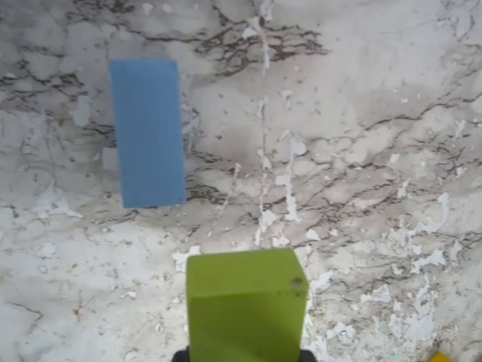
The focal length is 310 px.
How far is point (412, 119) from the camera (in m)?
0.18
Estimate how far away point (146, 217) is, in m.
0.16
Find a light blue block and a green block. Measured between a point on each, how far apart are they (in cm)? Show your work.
Light blue block: pixel (146, 133), depth: about 13.5 cm
Green block: pixel (245, 328), depth: about 7.6 cm
Difference in the image plane: about 6.9 cm
Depth difference = 13.5 - 7.6 = 5.9 cm
Total distance = sqrt(difference in the image plane^2 + depth difference^2) = sqrt(6.9^2 + 5.9^2) = 9.1 cm
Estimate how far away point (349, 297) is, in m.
0.20
